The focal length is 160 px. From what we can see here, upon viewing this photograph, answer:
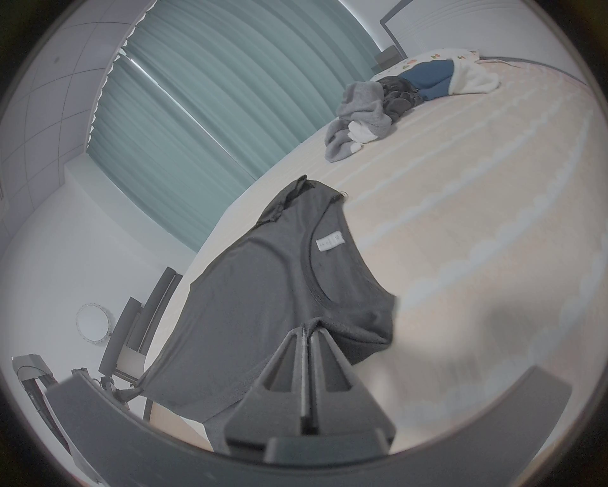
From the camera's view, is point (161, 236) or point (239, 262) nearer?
point (239, 262)

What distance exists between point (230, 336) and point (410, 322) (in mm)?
219

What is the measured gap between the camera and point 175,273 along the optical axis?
6.395 ft

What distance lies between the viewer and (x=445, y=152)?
0.516 ft

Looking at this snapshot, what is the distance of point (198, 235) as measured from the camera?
2.185 m

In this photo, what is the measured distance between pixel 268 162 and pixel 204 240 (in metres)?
1.561

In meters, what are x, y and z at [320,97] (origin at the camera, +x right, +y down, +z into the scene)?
(0.144, -1.251, 1.108)

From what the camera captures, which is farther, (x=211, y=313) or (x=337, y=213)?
(x=211, y=313)

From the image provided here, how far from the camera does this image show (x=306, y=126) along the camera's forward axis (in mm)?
1279

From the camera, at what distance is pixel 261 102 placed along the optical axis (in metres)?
1.129

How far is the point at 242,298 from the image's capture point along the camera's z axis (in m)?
0.255

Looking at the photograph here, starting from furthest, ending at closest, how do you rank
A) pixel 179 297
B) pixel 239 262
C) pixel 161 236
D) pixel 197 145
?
pixel 161 236 → pixel 197 145 → pixel 179 297 → pixel 239 262

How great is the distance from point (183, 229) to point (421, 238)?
2.742m

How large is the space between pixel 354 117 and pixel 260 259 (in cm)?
38.1

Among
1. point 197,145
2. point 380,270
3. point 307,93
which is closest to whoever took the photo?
point 380,270

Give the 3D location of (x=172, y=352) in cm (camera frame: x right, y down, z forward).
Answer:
(-34.7, 28.4, 31.2)

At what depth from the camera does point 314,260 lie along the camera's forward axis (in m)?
0.200

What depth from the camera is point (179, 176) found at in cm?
156.0

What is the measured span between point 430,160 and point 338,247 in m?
0.172

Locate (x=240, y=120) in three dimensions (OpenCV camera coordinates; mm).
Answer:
(-578, -1126, 1226)

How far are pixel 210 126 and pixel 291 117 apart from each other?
78.6cm

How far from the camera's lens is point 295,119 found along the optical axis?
1.238 m

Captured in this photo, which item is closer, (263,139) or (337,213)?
(337,213)
